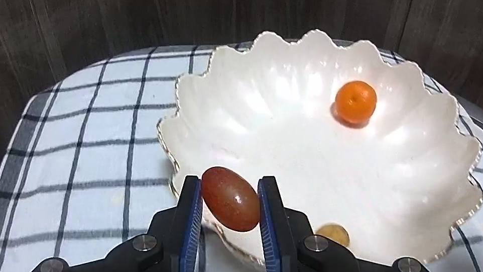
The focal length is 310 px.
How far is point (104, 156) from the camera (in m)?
0.29
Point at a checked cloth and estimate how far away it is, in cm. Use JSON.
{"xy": [73, 166], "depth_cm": 28.0}
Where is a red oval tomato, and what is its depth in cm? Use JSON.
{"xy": [231, 199], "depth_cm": 10.6}
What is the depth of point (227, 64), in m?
0.32
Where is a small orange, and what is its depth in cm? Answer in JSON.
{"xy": [356, 101], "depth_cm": 30.0}
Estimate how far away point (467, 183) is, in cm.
19.4
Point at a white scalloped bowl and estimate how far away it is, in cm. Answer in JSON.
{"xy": [313, 166], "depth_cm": 28.1}
